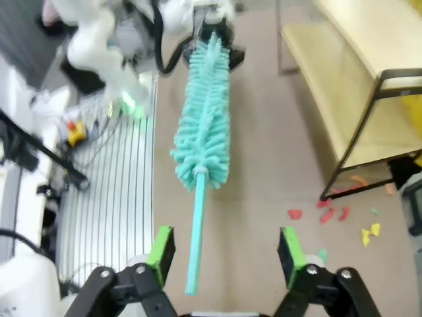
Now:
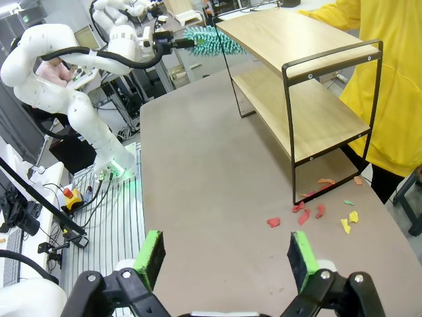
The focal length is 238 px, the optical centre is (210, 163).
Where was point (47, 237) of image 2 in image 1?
[46, 179]
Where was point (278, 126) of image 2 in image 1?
[329, 112]
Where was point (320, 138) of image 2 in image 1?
[373, 144]
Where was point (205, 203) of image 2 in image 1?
hidden
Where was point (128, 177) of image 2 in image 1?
[139, 116]
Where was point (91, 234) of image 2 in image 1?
[94, 177]
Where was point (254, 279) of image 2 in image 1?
[262, 271]
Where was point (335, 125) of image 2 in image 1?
[391, 133]
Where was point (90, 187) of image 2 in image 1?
[96, 122]
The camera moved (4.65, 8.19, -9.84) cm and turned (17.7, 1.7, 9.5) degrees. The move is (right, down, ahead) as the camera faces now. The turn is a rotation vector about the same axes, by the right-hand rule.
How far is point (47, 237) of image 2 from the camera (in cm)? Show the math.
In image 1: (46, 179)
Lens distortion: too large to triangulate
Estimated depth ~ 78.9 cm
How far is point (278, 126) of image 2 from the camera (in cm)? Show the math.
In image 1: (329, 112)
Lens distortion: too large to triangulate
Estimated depth ~ 51.3 cm
